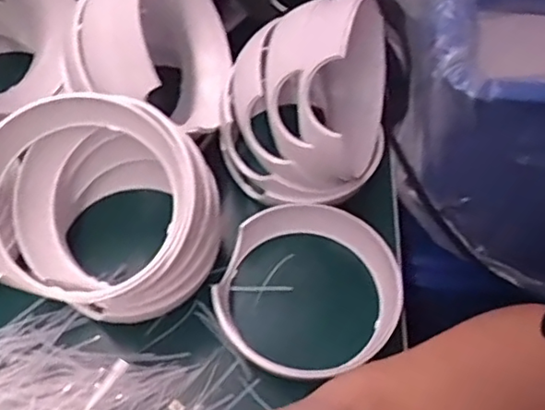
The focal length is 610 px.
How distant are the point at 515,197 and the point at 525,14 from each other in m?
0.471

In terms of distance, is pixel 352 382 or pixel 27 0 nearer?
pixel 352 382

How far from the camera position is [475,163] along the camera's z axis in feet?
1.408

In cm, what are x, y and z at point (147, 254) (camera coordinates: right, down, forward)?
(-9.8, 3.8, 48.0)

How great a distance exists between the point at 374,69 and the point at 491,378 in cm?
22.7

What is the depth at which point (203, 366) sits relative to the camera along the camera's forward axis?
38.0cm

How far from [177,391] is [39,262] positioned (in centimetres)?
11.3

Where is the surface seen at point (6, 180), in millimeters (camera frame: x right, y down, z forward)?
(-154, -14, 360)

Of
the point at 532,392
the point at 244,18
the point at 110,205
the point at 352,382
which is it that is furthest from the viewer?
the point at 244,18

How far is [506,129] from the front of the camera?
389 mm

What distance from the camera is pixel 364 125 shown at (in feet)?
1.443

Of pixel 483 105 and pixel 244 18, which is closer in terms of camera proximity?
pixel 483 105

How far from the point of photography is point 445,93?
0.373 metres

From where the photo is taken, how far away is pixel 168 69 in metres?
0.514

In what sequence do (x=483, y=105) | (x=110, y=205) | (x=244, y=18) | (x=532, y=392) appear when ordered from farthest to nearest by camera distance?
(x=244, y=18)
(x=110, y=205)
(x=483, y=105)
(x=532, y=392)

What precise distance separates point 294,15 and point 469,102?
0.410ft

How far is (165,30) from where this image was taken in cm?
47.2

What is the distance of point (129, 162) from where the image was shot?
0.412 m

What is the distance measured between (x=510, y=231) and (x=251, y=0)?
0.278 meters

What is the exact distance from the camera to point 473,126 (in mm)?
392

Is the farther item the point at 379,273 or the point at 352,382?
the point at 379,273

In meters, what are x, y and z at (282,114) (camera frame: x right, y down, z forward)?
(0.006, -0.055, 0.373)

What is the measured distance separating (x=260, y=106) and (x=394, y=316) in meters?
0.158
